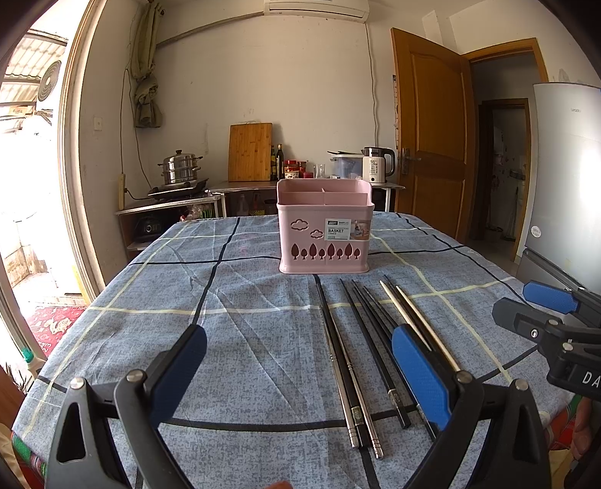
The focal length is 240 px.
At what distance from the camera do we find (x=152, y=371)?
0.062 metres

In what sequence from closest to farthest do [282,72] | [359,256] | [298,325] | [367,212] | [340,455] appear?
1. [340,455]
2. [298,325]
3. [367,212]
4. [359,256]
5. [282,72]

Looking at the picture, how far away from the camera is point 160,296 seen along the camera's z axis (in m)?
0.301

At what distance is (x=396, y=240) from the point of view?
49.8 centimetres

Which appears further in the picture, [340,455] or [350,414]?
[350,414]

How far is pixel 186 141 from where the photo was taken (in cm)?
152.8

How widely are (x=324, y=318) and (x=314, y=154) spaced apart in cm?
161.6

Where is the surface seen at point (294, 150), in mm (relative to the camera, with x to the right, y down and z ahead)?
(-40, -704, 1660)

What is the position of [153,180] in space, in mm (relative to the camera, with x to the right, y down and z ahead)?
(-1167, -531, 1569)

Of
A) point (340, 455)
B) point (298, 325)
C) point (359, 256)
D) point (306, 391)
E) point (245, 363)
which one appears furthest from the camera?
point (359, 256)

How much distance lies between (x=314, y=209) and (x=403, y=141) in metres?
1.393

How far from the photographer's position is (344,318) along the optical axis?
263mm

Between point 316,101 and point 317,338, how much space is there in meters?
1.770

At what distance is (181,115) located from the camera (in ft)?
4.745

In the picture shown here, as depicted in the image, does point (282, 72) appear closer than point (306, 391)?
No

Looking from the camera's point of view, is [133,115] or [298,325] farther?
[133,115]

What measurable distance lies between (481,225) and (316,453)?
357.8 cm

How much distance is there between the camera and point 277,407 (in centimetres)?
15.3

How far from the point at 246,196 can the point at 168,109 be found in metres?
0.990

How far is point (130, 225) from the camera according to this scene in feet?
4.219

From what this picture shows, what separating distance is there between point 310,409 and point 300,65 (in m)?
1.978

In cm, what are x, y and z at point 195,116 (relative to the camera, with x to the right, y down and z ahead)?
(-78.5, -98.6, 147.3)

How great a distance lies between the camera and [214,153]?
159.6 centimetres
